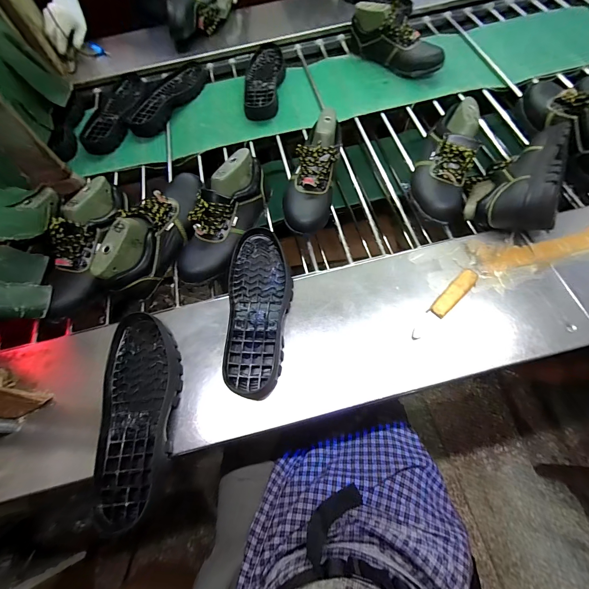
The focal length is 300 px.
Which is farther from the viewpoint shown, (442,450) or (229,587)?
(442,450)

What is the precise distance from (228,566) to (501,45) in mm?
1492

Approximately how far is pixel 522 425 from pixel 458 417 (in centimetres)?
22.2

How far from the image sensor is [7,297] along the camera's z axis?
0.48 metres

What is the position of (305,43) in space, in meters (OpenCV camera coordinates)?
(0.033, -0.785, 0.938)

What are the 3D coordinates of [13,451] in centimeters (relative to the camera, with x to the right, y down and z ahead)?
(-41.2, 23.1, 44.0)

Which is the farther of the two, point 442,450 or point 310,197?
point 442,450

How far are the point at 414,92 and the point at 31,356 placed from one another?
3.433ft

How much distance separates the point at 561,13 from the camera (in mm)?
922

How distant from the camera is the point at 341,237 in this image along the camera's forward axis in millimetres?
628

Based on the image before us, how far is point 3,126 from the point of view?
577 millimetres

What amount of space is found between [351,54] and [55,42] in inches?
34.96

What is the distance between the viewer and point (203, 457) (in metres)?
1.03

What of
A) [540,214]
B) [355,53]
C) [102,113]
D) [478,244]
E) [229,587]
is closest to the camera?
[229,587]

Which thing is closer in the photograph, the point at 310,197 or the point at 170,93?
the point at 310,197

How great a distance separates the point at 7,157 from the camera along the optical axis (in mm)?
615

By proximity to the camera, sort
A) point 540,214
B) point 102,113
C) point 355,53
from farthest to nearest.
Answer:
point 355,53
point 102,113
point 540,214

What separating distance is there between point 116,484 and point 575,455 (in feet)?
4.50

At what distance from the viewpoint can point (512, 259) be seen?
1.765 feet

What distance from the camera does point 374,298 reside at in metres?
0.52

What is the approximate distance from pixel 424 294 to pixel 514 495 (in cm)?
94.4

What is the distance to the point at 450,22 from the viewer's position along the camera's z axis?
0.94 metres

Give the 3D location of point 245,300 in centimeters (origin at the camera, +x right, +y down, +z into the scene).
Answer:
(-8.7, 1.1, 52.9)
